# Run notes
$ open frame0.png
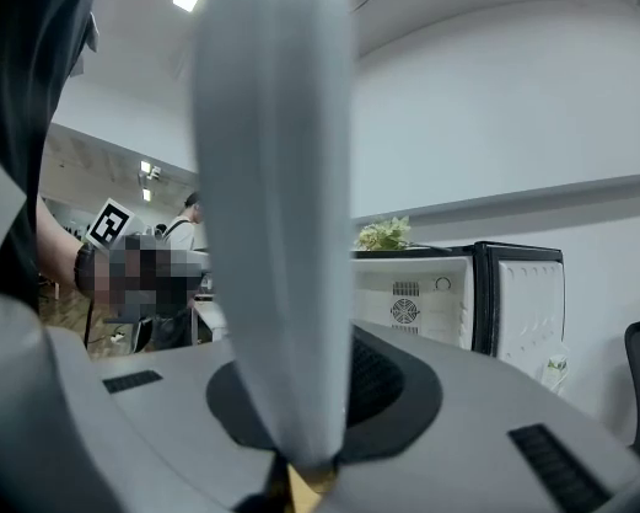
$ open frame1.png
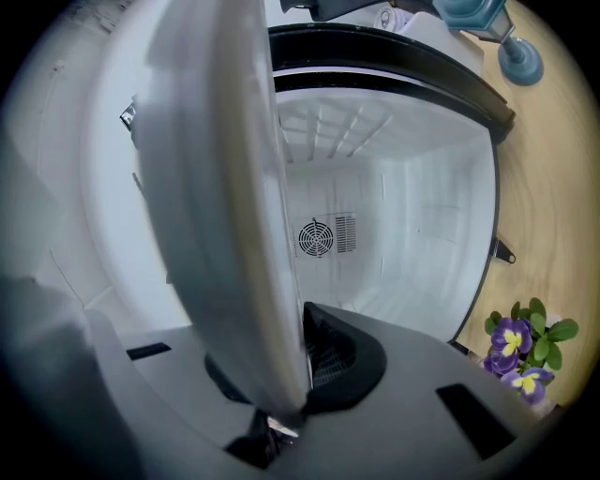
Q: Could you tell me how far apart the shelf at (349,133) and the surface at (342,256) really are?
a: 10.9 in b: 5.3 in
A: a
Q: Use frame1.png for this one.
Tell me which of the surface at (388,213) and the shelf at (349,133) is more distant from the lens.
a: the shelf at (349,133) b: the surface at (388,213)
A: b
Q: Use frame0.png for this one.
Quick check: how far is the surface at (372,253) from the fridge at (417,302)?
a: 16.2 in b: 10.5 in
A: b
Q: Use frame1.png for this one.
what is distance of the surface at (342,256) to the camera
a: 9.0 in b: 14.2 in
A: b
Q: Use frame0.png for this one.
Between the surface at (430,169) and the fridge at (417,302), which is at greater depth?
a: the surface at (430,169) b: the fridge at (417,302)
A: a
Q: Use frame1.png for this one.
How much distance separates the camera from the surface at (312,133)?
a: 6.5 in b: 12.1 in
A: a
